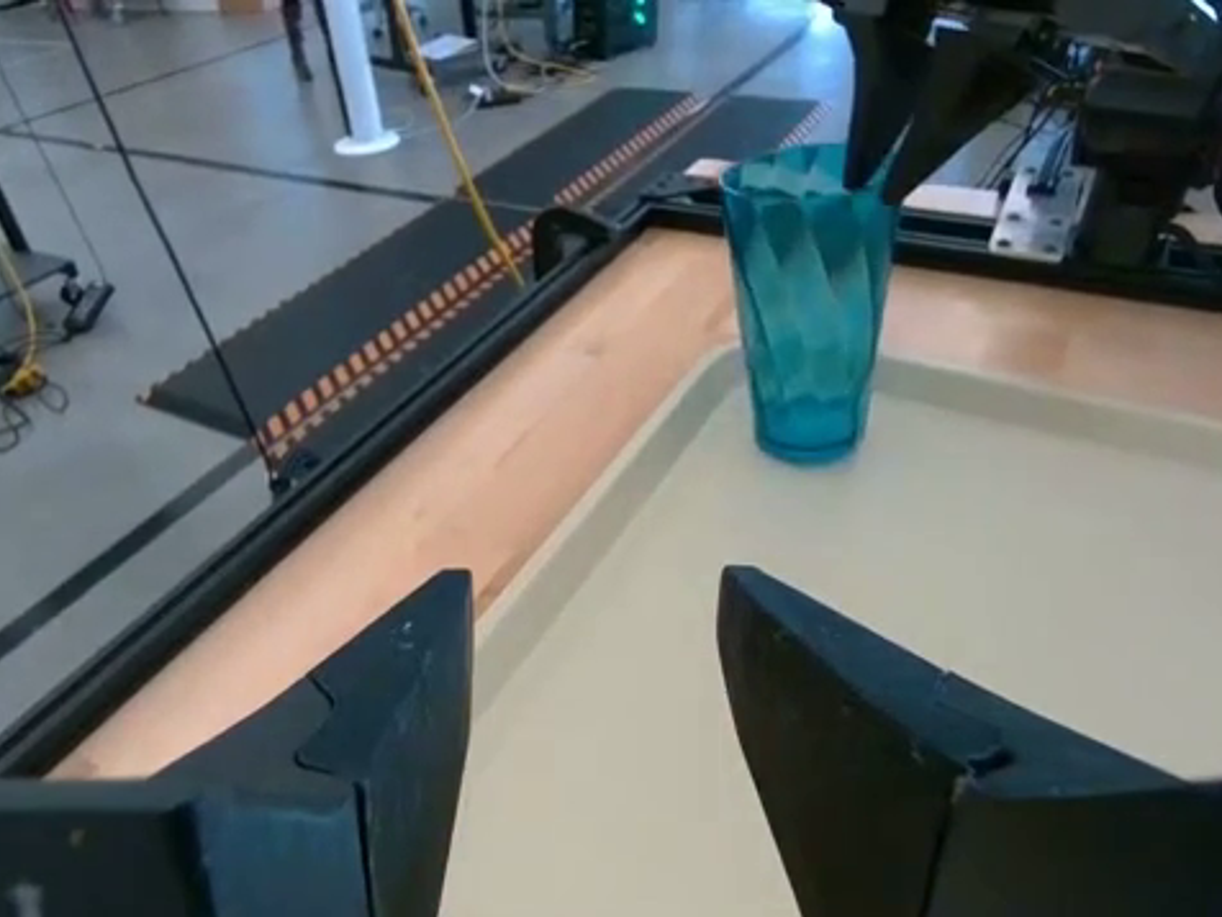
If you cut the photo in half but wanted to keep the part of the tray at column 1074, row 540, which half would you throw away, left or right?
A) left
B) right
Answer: A
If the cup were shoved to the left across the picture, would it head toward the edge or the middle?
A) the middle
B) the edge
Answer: A
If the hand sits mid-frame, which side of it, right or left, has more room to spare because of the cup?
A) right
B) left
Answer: B
